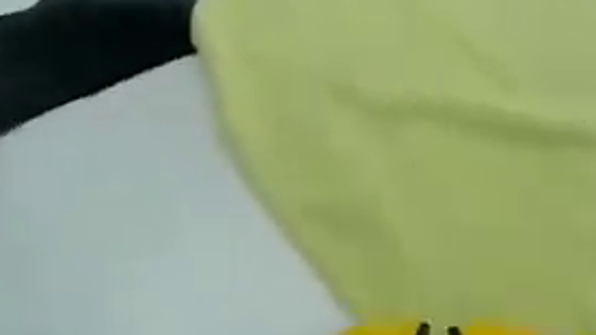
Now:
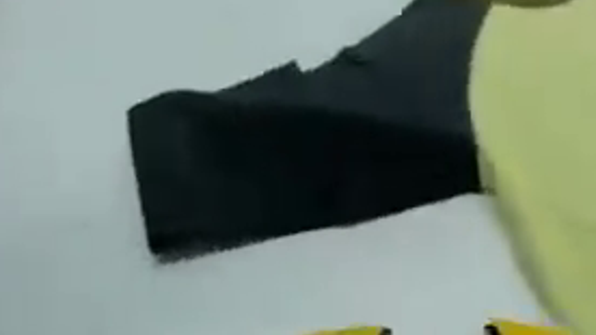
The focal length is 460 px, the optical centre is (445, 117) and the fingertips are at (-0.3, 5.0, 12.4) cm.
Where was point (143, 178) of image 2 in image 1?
out of view
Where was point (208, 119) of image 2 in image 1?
[6, 34]
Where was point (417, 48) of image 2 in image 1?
out of view
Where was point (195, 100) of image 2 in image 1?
[1, 22]
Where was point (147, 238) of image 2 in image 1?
out of view
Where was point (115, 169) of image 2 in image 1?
out of view
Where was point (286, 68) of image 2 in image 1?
out of view
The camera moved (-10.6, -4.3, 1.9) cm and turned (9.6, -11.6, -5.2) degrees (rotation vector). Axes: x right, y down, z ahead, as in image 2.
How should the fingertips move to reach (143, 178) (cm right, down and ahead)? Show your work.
Match in image 1: out of view, so can't triangulate
Depth by eye ~ 20.1 cm
Right of the camera ~ -15.8 cm
Down from the camera ~ 3.2 cm
From the fingertips = (right, down, depth) - fingertips = (-15.8, 3.2, 20.1) - (-0.3, 5.0, 12.4) = (-15.5, -1.8, 7.7) cm
If I closed now, would that point be between the fingertips? no
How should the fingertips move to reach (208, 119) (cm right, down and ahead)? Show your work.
Match in image 1: (6, 34)
Lens distortion: too large to triangulate
Depth by eye ~ 23.7 cm
Right of the camera ~ -13.5 cm
Down from the camera ~ 0.2 cm
From the fingertips = (right, down, depth) - fingertips = (-13.5, 0.2, 23.7) - (-0.3, 5.0, 12.4) = (-13.2, -4.8, 11.3) cm
If I closed now, would that point be between the fingertips? no
